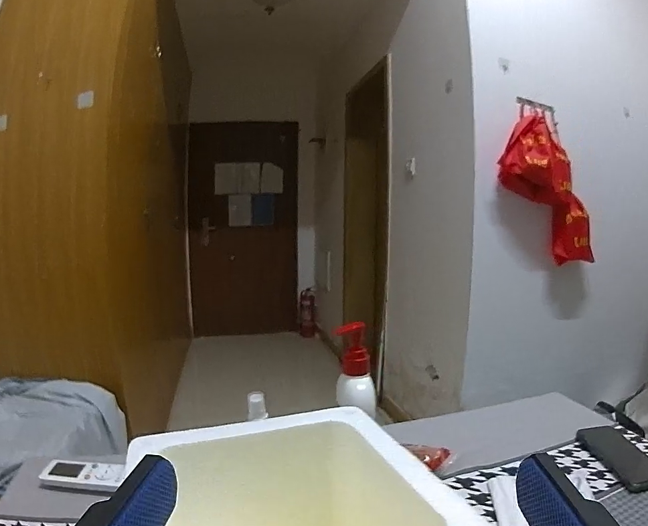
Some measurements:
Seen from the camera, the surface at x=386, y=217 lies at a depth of 2.22 m.
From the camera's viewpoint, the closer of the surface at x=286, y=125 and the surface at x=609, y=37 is the surface at x=609, y=37.
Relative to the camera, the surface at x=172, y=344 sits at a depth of 2.57 m.
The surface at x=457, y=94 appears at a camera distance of 1.48 m.
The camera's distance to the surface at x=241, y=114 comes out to 3.74 m.
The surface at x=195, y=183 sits 3.70 m from the camera.
